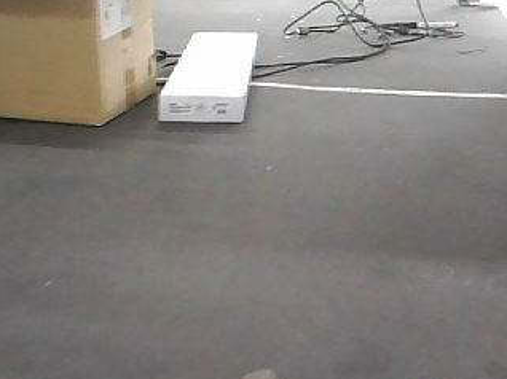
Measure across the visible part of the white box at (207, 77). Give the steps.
Real span: about 14.0 cm
Edges: (169, 77), (249, 77)
Apparent span = 249 - 169 = 80 px
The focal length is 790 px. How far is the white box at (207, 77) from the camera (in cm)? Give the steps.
Distance = focal length * real span / apparent span = 790 * 14.0 / 80 = 138.2 cm
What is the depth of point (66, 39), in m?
1.224
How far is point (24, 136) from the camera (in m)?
1.230
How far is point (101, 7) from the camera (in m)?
1.210
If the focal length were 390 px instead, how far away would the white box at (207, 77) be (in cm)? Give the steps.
Distance = focal length * real span / apparent span = 390 * 14.0 / 80 = 68.2 cm
